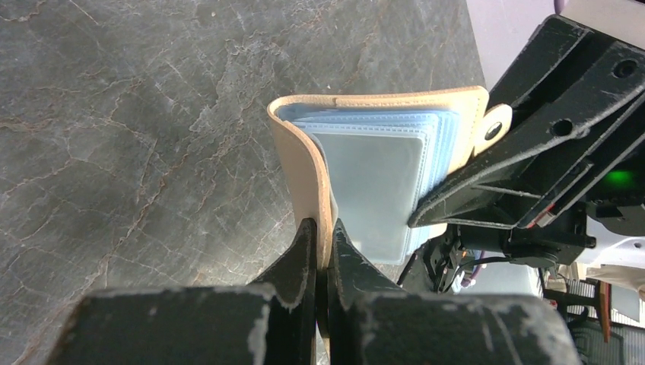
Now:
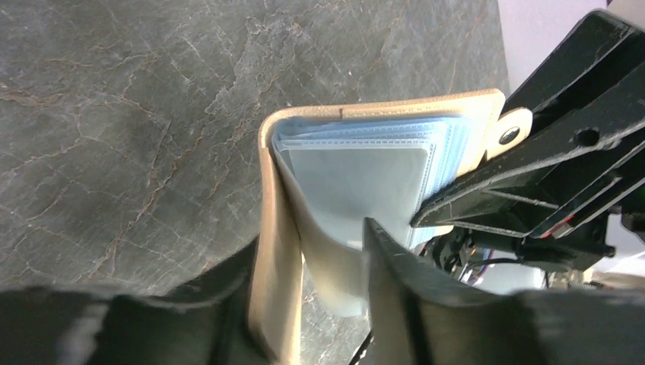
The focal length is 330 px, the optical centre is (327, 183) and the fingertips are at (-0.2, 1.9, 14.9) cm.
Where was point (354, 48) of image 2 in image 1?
[331, 63]
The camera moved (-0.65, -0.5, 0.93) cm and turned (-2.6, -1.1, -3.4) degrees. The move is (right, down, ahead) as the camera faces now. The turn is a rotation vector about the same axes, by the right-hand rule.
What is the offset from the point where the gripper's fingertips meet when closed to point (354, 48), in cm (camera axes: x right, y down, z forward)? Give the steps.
Same point in image 1: (331, 63)
Lens distortion: small
Without the rotation = (331, 63) rotated by (2.6, 1.1, 3.4) degrees = (345, 46)
Shift in x = 345 − 354 = -9 px, too small to triangulate
Depth by eye ≈ 27.4 cm
Right of the camera = (x − centre x) × depth ÷ focal length = (354 − 327) × 27.4 ÷ 330 = 2.2 cm
Down from the camera = (y − centre y) × depth ÷ focal length = (48 − 183) × 27.4 ÷ 330 = -11.2 cm
From the fingertips = (right, down, depth) − fingertips = (2.2, -11.2, 27.4) − (-0.2, 1.9, 14.9) = (2.4, -13.1, 12.5) cm
Between the fingers? no
